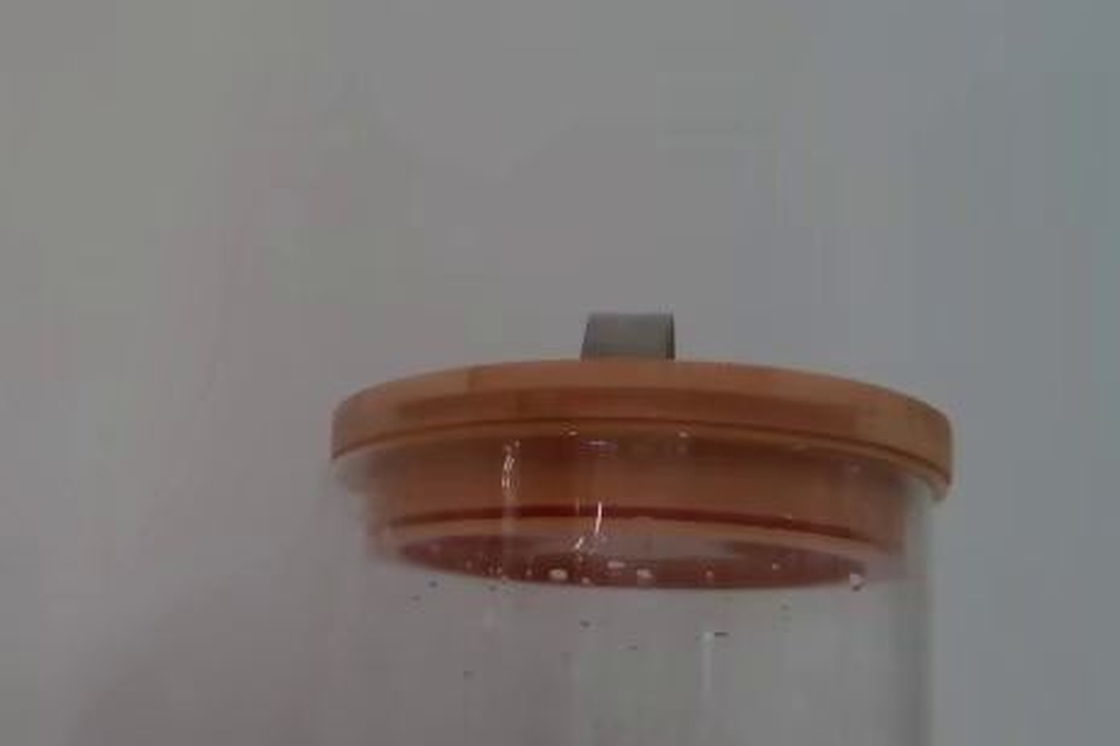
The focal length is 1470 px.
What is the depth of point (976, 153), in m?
0.51
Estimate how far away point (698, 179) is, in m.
0.49
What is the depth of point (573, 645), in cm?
29.6
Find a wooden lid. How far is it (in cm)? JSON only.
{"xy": [739, 401], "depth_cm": 29.1}
